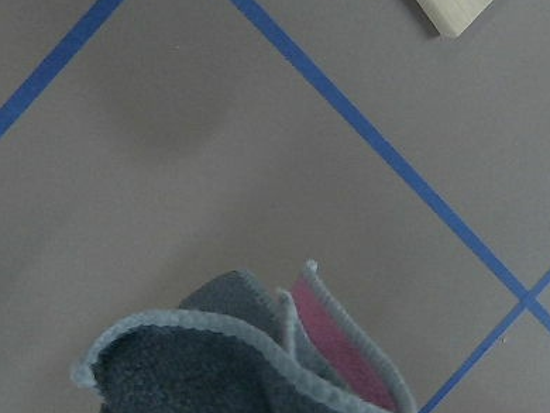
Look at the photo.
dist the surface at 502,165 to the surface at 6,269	13.4 inches.
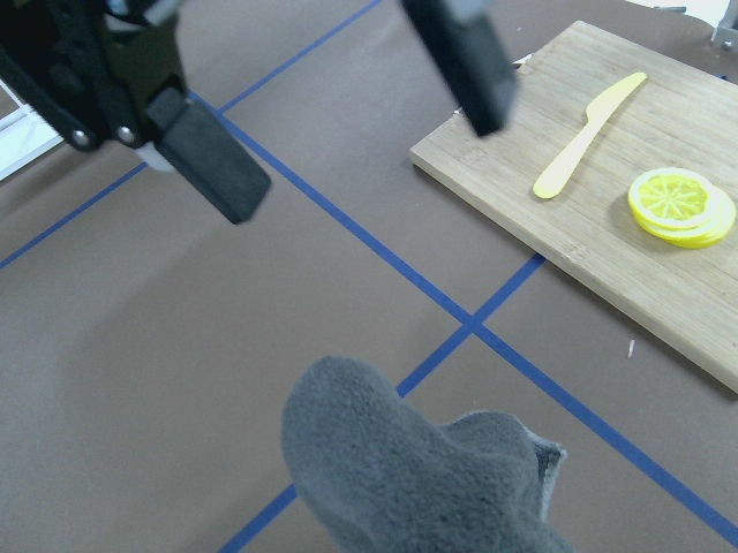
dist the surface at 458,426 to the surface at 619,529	8.3 inches.
